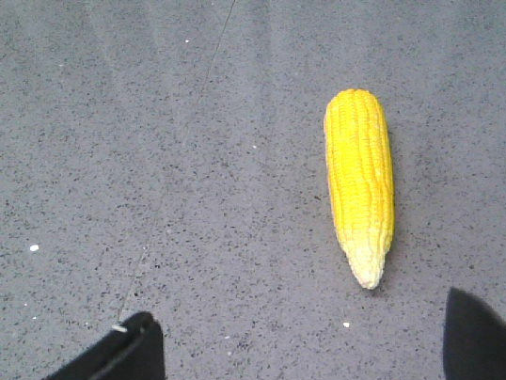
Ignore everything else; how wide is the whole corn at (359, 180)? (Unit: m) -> 0.046 m.
